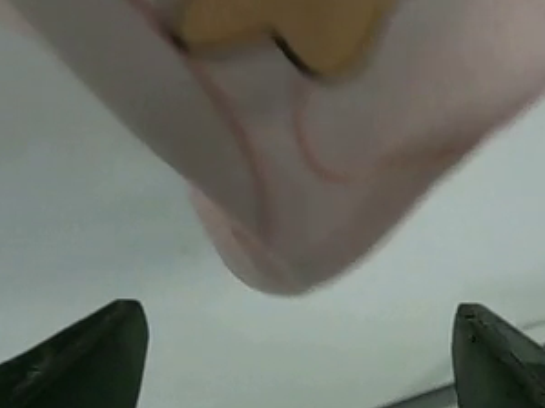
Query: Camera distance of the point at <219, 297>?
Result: Roughly 0.238 m from the viewpoint.
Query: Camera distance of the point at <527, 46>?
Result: Roughly 0.159 m from the viewpoint.
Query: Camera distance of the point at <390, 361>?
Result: Roughly 0.276 m from the viewpoint.
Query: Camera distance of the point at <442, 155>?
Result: Roughly 0.185 m from the viewpoint.
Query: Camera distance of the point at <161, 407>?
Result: Roughly 0.301 m from the viewpoint.
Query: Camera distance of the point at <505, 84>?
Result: Roughly 0.167 m from the viewpoint.
